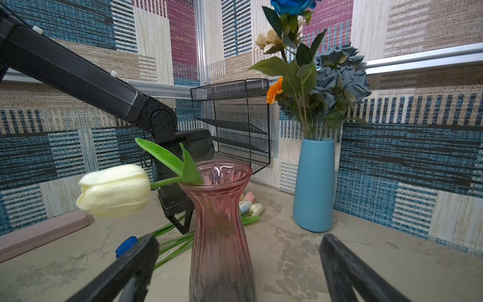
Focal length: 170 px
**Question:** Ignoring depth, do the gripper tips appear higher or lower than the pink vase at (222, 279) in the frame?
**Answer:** higher

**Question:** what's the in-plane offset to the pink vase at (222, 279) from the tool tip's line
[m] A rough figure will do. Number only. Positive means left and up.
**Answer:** [0.02, -0.15]

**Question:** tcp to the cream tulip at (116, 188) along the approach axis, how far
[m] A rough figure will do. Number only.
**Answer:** 0.03

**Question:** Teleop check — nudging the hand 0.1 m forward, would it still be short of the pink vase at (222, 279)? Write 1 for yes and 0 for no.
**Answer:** 0

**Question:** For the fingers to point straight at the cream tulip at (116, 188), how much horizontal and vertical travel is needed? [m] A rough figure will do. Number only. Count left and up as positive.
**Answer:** [0.08, 0.01]

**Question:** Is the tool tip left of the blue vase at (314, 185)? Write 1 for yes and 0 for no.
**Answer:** 1

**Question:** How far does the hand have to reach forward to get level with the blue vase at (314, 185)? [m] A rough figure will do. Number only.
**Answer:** 0.26

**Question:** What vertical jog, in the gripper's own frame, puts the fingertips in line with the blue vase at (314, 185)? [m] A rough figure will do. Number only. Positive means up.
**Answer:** -0.17

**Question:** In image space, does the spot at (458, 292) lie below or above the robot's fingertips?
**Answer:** below

